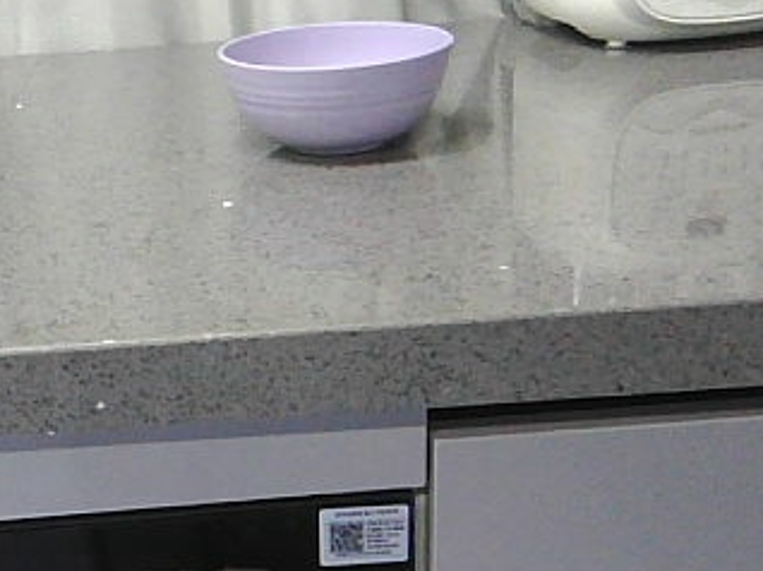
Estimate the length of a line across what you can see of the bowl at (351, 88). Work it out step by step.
Physical size ≈ 11.4 cm
Opposite edges: (231, 88), (437, 88)
Apparent size = 437 − 231 = 206 px
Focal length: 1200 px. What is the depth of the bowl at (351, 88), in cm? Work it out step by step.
Distance = focal length × physical size ÷ apparent size = 1200 × 11.4 ÷ 206 = 66.4 cm
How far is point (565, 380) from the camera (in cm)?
48.6
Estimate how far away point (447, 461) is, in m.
0.520
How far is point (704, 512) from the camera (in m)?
0.530
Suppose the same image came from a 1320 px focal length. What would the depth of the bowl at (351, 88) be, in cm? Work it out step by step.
Distance = focal length × physical size ÷ apparent size = 1320 × 11.4 ÷ 206 = 73.0 cm
